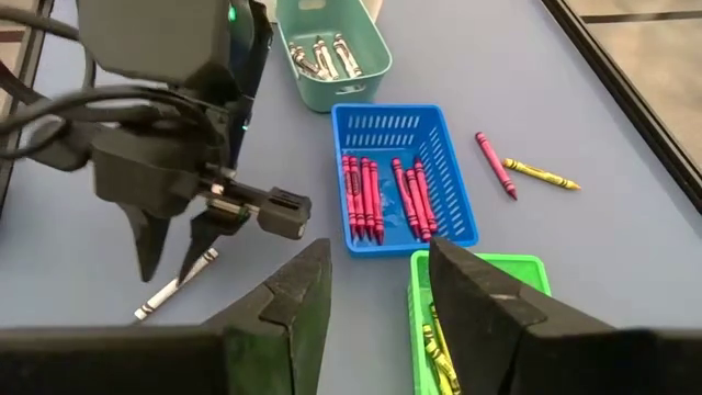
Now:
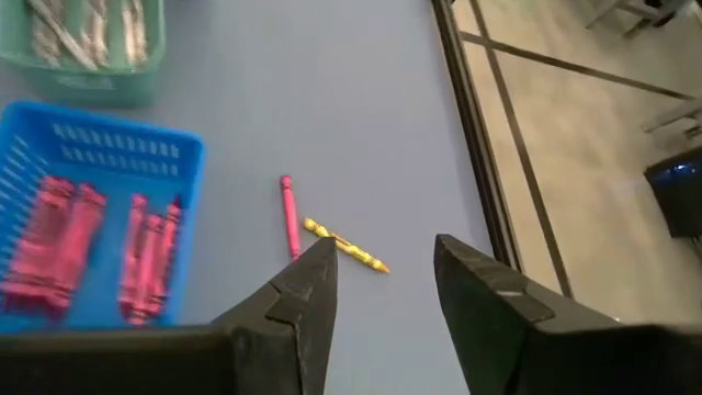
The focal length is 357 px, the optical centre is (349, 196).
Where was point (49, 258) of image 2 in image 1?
[364, 203]
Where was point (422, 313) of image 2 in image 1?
[620, 215]
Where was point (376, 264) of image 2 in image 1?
[569, 184]
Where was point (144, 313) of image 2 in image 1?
[428, 230]
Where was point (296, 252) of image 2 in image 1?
[507, 184]
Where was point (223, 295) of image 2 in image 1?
hidden
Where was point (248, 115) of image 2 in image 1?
[435, 98]
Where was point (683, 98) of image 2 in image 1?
out of view
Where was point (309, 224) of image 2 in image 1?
[509, 162]
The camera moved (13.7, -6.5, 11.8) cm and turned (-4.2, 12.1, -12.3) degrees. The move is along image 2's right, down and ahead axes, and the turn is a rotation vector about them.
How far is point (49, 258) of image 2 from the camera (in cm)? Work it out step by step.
Same point in image 1: (364, 203)
Lens distortion: small
With the camera's turn undone = (364, 203) rotated by (4.2, -12.1, 12.3) degrees = (290, 172)
Shift in x = 290 - 49 = 241 px
Pixels from centre = 290 - 349 = -59 px
Depth = (focal length * move right - pixels from centre * move ahead) / shift = (357 * 13.7 - (-59) * 11.8) / 241 = (4890.9 - (-696.2)) / 241 = 5587.1 / 241 = 23.2 cm
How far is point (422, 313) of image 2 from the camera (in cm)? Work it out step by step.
Same point in image 1: (620, 215)
Lens distortion: small
With the camera's turn undone = (620, 215) rotated by (4.2, -12.1, 12.3) degrees = (510, 231)
Shift in x = 510 - 422 = 88 px
Pixels from centre = 510 - 349 = 161 px
Depth = (focal length * move right - pixels from centre * move ahead) / shift = (357 * 13.7 - 161 * 11.8) / 88 = (4890.9 - 1899.8) / 88 = 2991.1 / 88 = 34.0 cm
